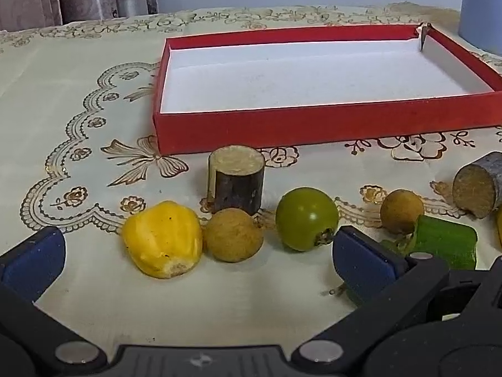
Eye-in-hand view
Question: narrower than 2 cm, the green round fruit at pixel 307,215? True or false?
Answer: false

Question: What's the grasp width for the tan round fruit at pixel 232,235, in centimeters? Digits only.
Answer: 2.9

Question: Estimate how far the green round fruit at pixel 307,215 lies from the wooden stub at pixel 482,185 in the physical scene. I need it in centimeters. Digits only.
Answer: 11.9

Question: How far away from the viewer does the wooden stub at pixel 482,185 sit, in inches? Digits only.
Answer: 8.4

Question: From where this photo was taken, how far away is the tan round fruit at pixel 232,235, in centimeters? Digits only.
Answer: 21.2

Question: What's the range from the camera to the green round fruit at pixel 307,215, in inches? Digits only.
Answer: 8.3

